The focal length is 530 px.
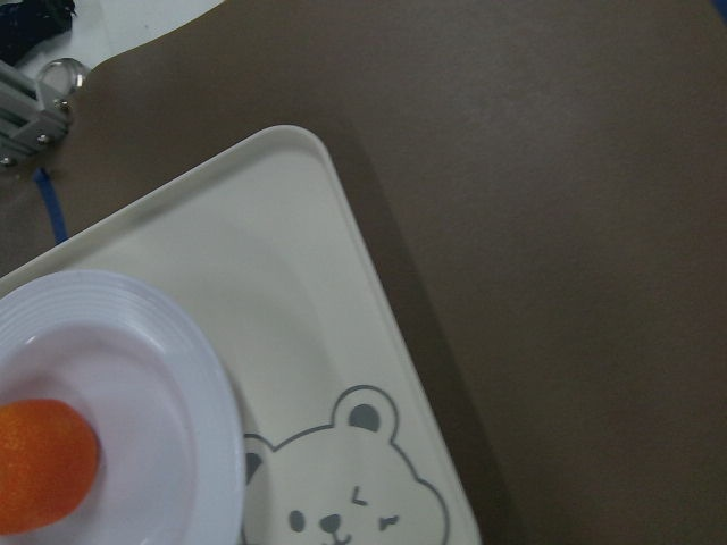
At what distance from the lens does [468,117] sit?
11.21 inches

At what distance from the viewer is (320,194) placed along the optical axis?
30.2cm

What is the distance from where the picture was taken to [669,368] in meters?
0.237

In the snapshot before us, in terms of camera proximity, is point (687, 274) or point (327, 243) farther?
point (327, 243)

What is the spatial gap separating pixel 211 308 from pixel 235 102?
13.0cm

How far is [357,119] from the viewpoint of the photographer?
30.4cm

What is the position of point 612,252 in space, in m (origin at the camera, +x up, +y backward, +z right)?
(0.009, -0.252, 0.119)

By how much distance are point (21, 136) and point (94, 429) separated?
0.665ft

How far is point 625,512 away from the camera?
0.764ft

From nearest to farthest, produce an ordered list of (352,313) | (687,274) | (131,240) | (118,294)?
(687,274), (352,313), (118,294), (131,240)

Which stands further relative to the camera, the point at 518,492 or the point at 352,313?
the point at 352,313

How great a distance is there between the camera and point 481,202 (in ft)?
0.902

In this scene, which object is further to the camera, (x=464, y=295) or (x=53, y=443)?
(x=53, y=443)

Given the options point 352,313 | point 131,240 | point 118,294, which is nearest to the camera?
point 352,313

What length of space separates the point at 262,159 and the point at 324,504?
198 mm

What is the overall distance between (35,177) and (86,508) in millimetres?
221

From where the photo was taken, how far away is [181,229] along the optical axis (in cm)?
32.6

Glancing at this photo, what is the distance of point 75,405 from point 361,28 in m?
0.290

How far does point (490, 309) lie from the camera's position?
0.265 metres

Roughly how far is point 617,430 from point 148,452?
0.252 metres

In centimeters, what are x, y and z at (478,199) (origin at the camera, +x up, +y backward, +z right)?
(3.8, -27.5, 6.0)

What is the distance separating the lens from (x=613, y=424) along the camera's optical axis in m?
0.240

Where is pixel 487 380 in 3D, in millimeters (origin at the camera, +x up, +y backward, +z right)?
(-54, -259, 61)
